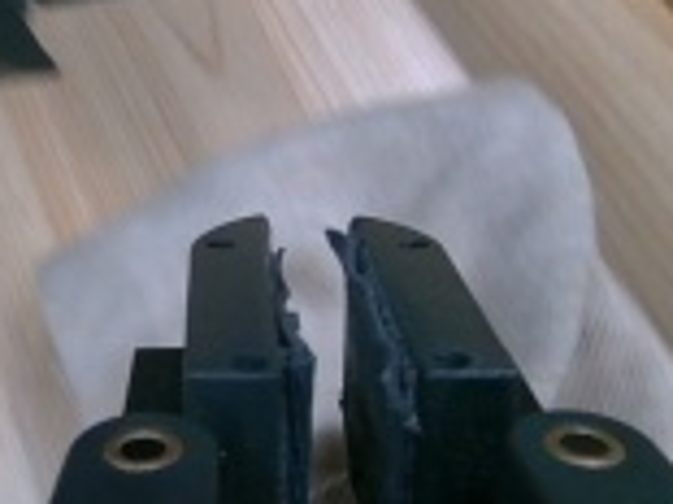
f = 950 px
Question: Pixel (666, 175) is how far from the camera, in cm?
Answer: Around 18.0 cm.

Question: Estimate depth: pixel (640, 414). (in cm)
Answer: Around 15.9 cm.

Question: Work out how far pixel (488, 23) is from pixel (566, 36). (in cm)
Answer: Around 1.6 cm.

Question: Give an estimate of the distance between pixel (666, 175) and pixel (427, 36). (in cm)
Answer: Around 5.3 cm.

Question: what is distance between pixel (640, 241) and pixel (640, 414)
(in cm)
Answer: Around 3.2 cm.

Question: Depth to pixel (566, 36), please. (in cm)
Answer: Around 19.4 cm.

Question: Give the depth of pixel (488, 23) relative to the camera. (in cm)
Answer: Around 19.6 cm.

Question: depth of pixel (427, 36)
(in cm)
Answer: Around 19.4 cm.

